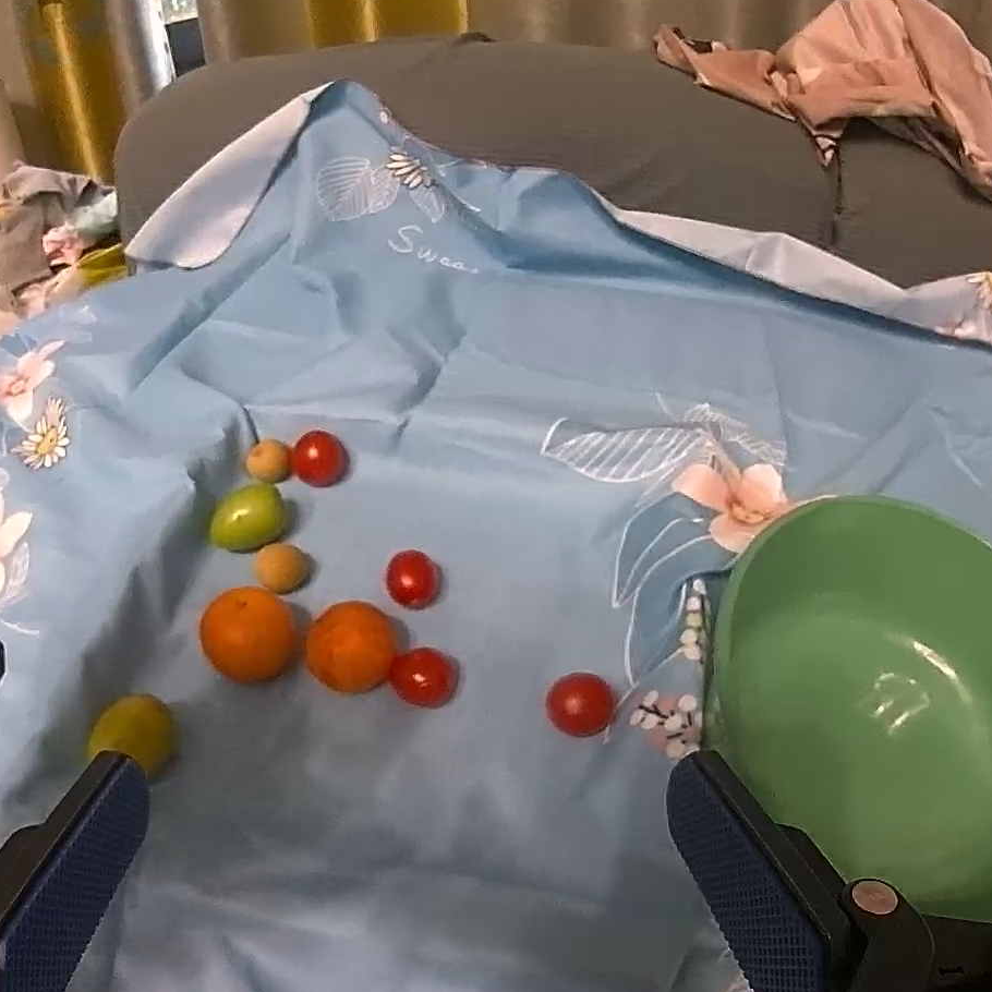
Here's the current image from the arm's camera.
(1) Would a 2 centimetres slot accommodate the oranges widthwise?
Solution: no
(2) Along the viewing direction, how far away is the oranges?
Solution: ~29.9 centimetres
